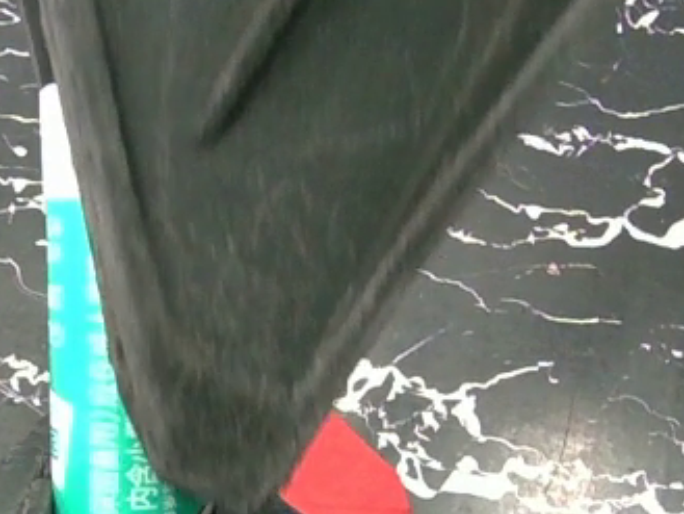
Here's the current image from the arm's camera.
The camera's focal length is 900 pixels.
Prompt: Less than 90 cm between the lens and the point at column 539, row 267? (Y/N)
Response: Y.

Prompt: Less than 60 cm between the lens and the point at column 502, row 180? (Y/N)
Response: Y.

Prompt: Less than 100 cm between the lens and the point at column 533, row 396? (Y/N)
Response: Y.

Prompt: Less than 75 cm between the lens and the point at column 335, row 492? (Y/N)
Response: Y.

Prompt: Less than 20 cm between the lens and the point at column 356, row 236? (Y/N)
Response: Y.

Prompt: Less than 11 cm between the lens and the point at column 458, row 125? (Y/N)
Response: Y.

